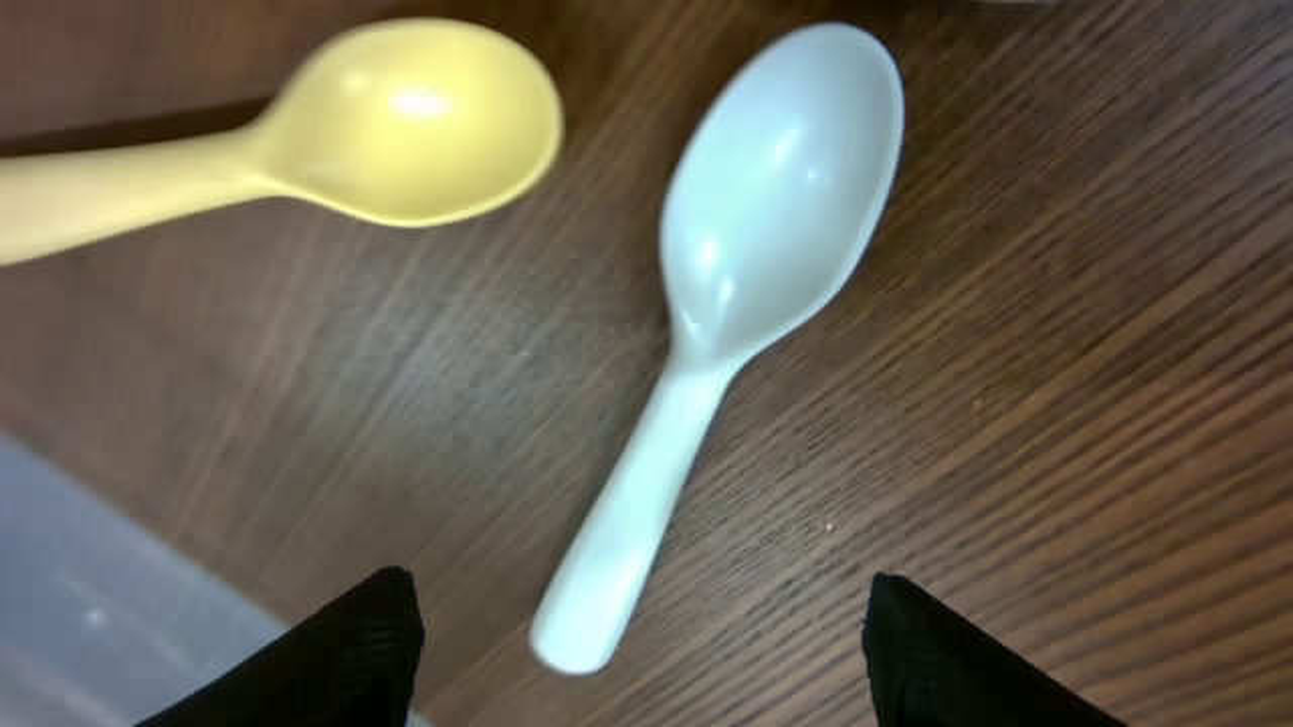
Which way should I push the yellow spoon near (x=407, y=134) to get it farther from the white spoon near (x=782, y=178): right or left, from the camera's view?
Left
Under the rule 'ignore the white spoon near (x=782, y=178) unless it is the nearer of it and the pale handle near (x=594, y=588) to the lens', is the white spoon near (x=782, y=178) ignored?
No
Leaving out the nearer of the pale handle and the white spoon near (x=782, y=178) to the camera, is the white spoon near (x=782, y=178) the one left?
No
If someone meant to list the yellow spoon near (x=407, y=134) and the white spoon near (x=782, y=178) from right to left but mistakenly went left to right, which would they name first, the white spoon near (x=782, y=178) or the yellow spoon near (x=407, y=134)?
The yellow spoon
